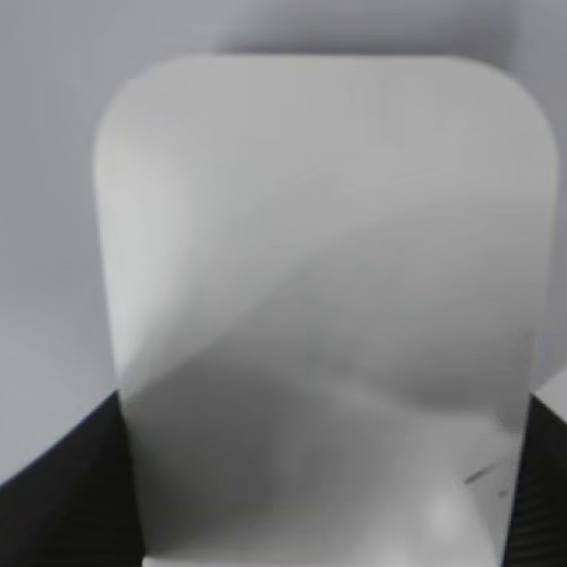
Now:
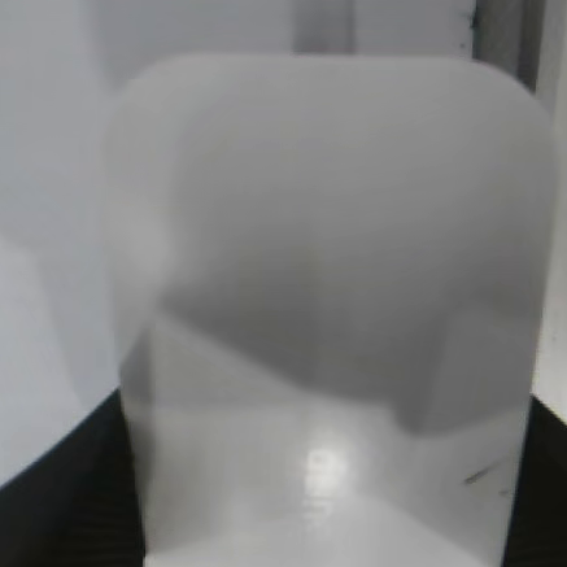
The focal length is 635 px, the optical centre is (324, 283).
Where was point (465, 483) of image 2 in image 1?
moved
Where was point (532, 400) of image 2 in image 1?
on the gripper
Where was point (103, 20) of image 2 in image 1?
out of view
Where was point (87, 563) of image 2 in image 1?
on the gripper
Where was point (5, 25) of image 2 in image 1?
out of view
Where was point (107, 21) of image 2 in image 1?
out of view
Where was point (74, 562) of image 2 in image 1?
on the gripper
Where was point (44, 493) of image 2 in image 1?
on the gripper
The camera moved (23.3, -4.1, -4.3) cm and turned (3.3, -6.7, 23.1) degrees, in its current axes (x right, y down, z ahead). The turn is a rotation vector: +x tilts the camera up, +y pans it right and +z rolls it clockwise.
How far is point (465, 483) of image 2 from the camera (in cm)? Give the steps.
In image 1: it moved, so can't triangulate
Depth by eye ≈ 9.9 cm
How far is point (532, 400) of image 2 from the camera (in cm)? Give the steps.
In image 1: it moves with the camera, so can't triangulate
Depth by eye ≈ 10.5 cm
